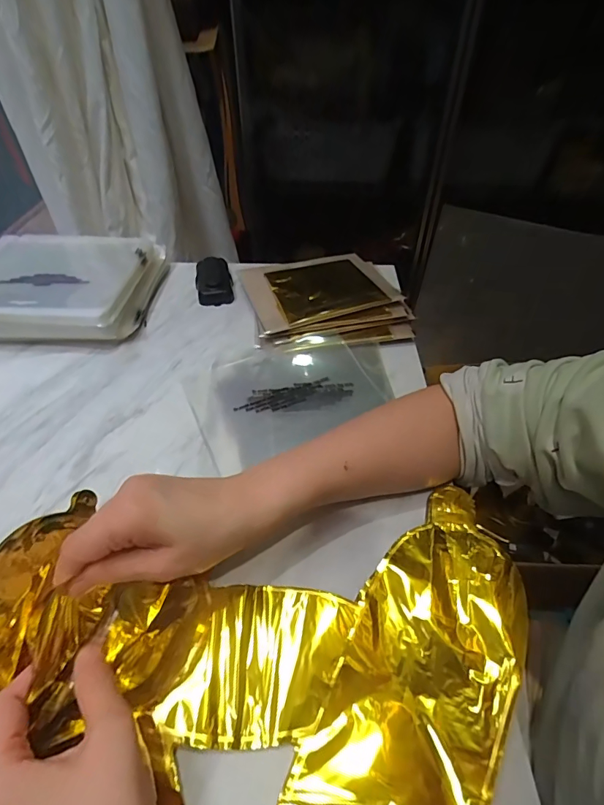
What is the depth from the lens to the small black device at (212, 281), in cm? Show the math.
Edge pixels: (215, 257), (215, 306)
Real size across the view ~ 7.5 cm
Size in the image = 306 - 257 = 49 px
Focal length ~ 410 px
Depth = focal length * real size / size in the image = 410 * 7.5 / 49 = 62.8 cm
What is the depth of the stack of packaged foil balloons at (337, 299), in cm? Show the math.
Edge pixels: (250, 305), (404, 297)
Real size across the view ~ 21.6 cm
Size in the image = sqrt((404 - 250)**2 + (305 - 297)**2) = 154 px
Depth = focal length * real size / size in the image = 410 * 21.6 / 154 = 57.5 cm
